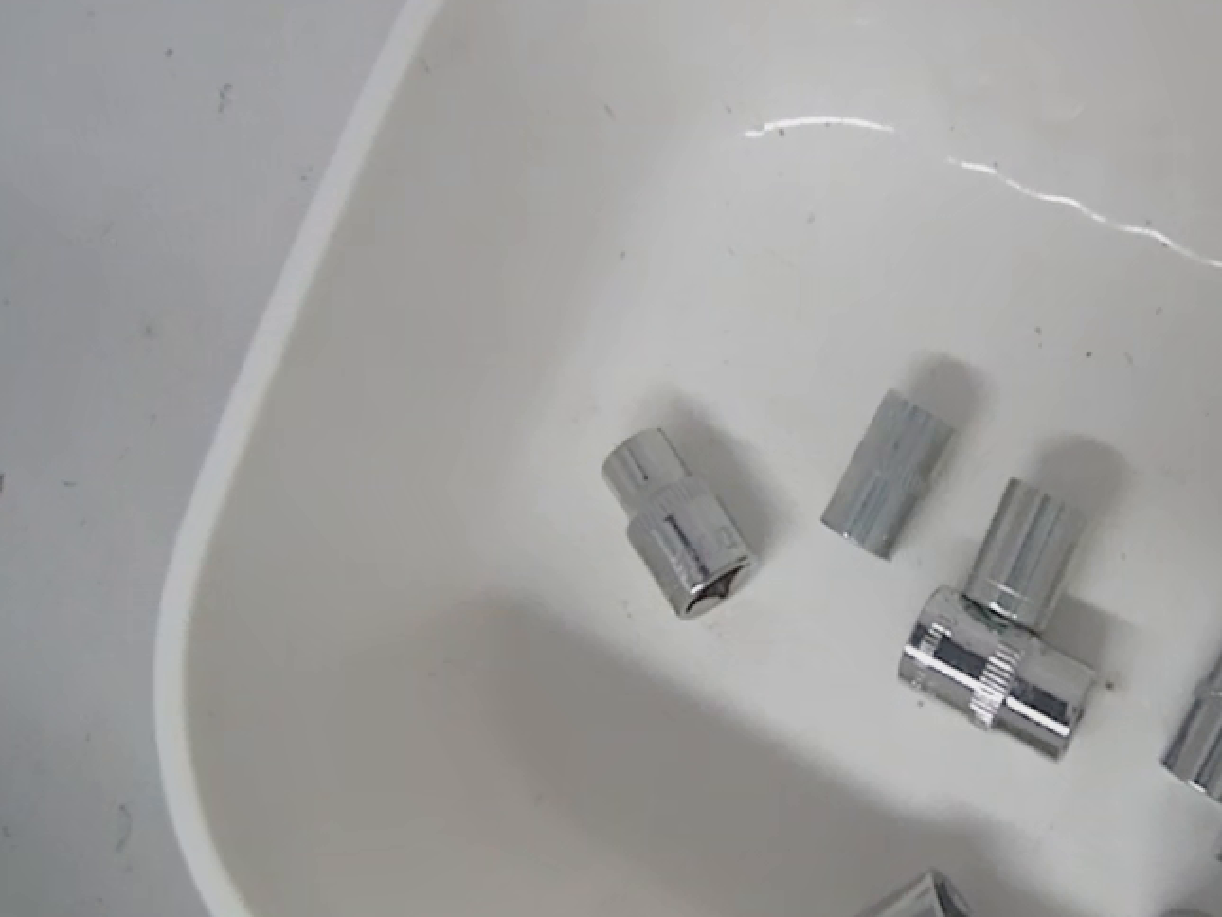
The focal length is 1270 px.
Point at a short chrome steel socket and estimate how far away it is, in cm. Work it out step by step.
Location: (690, 540)
Endpoints: (625, 442), (724, 597)
Size in pixels = sqrt((724 - 625)**2 + (597 - 442)**2) = 184 px
True size ~ 3.2 cm
Distance from the camera = focal length * true size / size in pixels = 1270 * 3.2 / 184 = 22.1 cm
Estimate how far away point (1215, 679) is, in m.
0.198
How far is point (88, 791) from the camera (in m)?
0.254
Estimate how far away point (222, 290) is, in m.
0.255
